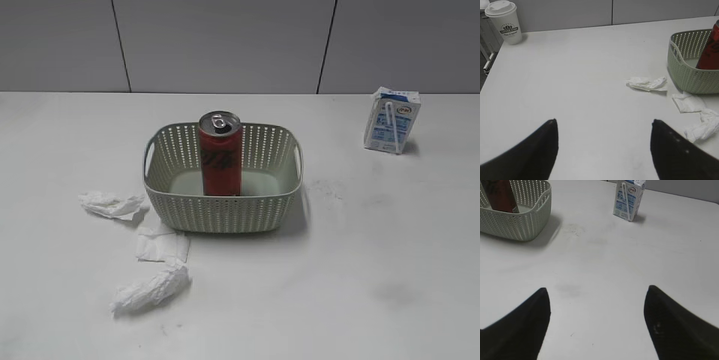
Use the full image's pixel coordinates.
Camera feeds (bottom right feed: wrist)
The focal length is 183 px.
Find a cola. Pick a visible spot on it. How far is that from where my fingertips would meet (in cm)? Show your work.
Where the fingertips would meet: at (598, 301), depth ≈ 12.1 cm
Cola: at (500, 195), depth ≈ 38.1 cm
Forward = object depth − fingertip depth = 38.1 − 12.1 = 26.0 cm
Right of the fingertips ≈ -20.4 cm
Down from the fingertips ≈ -16.5 cm
Straight-line distance = √(forward² + right² + down²) = √(26.0² + (-20.4)² + (-16.5)²) = 36.9 cm
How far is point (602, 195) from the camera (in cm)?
59.8
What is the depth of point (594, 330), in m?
0.317
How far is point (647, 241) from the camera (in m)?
0.470
